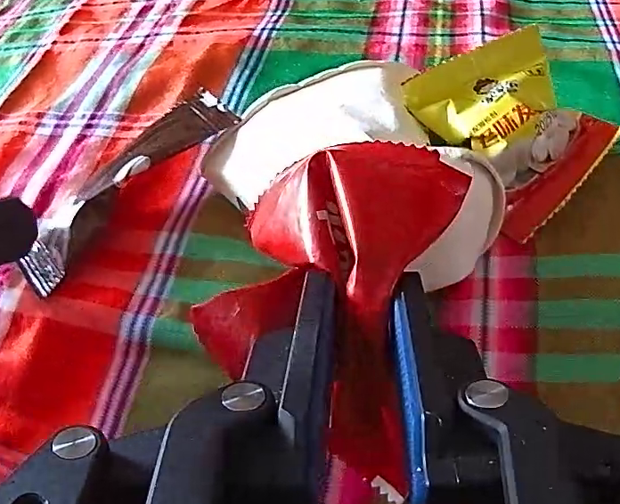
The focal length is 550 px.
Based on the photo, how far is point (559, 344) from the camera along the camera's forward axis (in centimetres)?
13.8

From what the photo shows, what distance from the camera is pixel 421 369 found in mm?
88

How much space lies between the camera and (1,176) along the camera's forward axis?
0.206 metres

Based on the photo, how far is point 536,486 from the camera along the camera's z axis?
6.1cm

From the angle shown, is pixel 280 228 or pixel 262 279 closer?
pixel 280 228

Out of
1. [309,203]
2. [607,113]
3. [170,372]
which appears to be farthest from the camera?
[607,113]

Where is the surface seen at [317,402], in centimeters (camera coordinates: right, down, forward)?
(0.1, 2.4, 8.4)

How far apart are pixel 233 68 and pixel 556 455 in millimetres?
202

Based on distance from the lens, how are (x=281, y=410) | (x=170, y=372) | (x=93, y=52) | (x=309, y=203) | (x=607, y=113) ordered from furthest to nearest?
(x=93, y=52) → (x=607, y=113) → (x=170, y=372) → (x=309, y=203) → (x=281, y=410)

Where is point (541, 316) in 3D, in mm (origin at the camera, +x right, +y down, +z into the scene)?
(64, 20, 143)

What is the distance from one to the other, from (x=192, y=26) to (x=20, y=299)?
158mm

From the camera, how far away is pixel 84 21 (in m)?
0.273

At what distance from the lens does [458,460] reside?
2.83 inches

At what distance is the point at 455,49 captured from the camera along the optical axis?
0.710 feet

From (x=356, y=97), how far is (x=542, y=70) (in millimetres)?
64

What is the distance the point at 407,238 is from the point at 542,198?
0.203 feet

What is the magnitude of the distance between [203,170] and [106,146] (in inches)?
2.12

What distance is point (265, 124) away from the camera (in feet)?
0.579

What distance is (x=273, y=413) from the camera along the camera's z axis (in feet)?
0.265

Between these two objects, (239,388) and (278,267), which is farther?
(278,267)

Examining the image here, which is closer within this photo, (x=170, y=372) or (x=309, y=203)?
(x=309, y=203)

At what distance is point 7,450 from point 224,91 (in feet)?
0.522

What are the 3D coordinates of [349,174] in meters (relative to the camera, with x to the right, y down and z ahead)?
(0.009, -0.018, 0.127)
